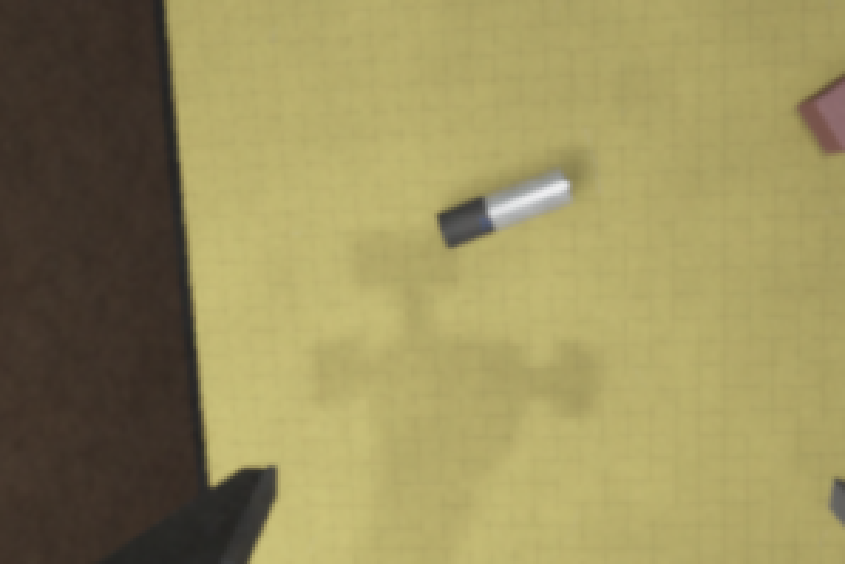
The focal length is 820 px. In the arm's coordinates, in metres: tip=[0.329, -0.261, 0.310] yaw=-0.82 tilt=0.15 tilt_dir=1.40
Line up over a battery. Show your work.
Battery: at (503, 208)
Spot straight below the gripper: (535, 271)
Error right in the picture ≈ -0.017 m
Error up in the picture ≈ 0.034 m
Picture right, in the arm's axes = (cos(yaw), sin(yaw)) = (cos(-0.82), sin(-0.82)) = (0.682, -0.731)
Picture up, in the arm's axes = (-sin(yaw), cos(yaw)) = (0.731, 0.682)
Move = error right × picture right + error up × picture up = -0.017 × (0.682, -0.731) + 0.034 × (0.731, 0.682) = (0.013, 0.036) m
Target = tip + move = (0.329, -0.261) + (0.013, 0.036) = (0.342, -0.225) m
Length of the move = √(0.013² + 0.036²) = 0.038 m
Lined up to begin with (within 0.02 m)? 0.038 ≥ 0.02, so no
